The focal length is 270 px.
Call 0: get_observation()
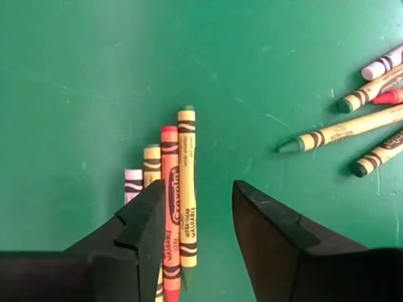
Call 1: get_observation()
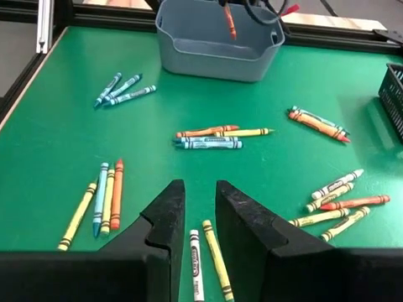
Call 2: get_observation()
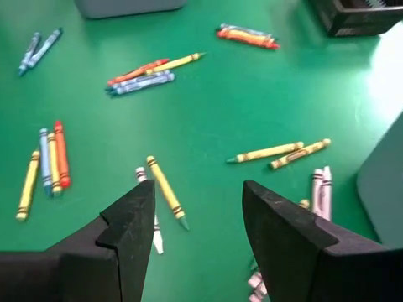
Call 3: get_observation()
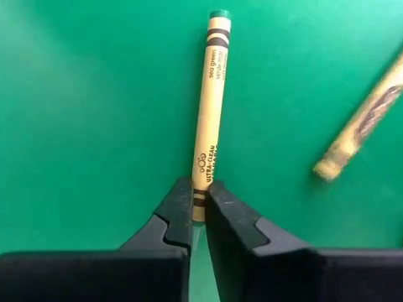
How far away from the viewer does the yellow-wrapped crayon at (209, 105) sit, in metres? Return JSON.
{"result_m": 0.103}

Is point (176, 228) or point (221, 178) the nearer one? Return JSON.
{"result": "point (176, 228)"}

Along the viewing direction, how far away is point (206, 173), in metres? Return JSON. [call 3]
{"result_m": 0.104}

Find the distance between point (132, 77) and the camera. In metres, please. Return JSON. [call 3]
{"result_m": 0.113}

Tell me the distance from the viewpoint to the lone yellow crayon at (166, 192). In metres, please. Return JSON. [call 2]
{"result_m": 0.283}

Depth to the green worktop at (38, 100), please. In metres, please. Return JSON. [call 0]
{"result_m": 0.128}

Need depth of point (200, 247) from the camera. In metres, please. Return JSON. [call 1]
{"result_m": 0.274}

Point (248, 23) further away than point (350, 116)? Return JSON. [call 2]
{"result": true}

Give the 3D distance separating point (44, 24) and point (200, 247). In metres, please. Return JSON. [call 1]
{"result_m": 0.469}

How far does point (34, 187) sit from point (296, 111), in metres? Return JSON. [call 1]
{"result_m": 0.374}

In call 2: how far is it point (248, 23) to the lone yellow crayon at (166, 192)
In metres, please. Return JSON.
{"result_m": 0.311}

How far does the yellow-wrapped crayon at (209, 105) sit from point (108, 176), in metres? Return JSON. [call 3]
{"result_m": 0.051}

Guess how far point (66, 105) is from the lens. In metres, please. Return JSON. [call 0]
{"result_m": 0.131}

